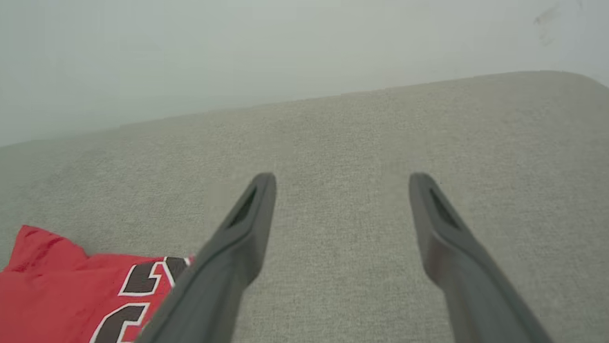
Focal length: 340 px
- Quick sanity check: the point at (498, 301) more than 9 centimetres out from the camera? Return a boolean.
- False
